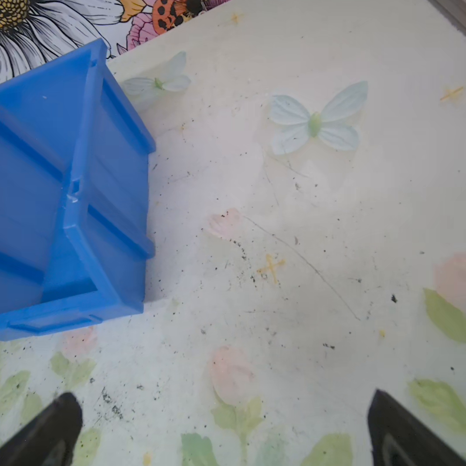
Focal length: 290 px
- fingertip-to-bin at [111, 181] distance (m): 0.220
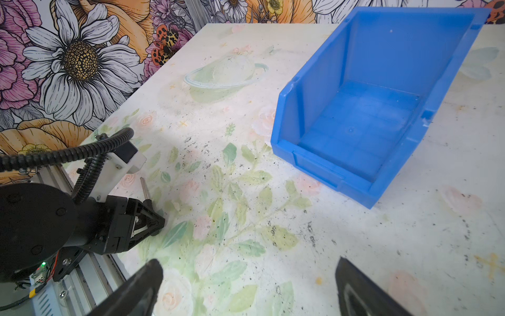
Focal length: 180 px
- fingertip-to-blue bin at [355, 123] distance (m): 0.307
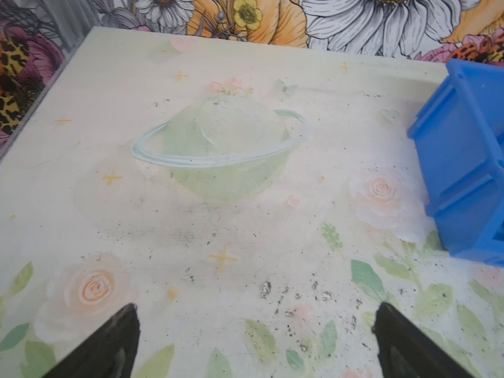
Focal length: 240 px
- fingertip-to-bin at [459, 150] distance (m): 0.340
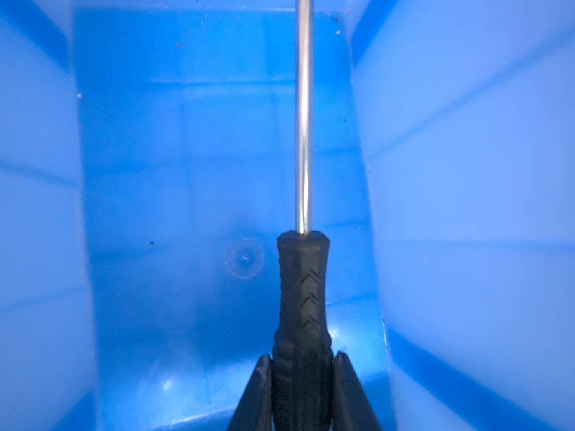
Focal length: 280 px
- fingertip-to-screwdriver at [301, 284] distance (m): 0.036
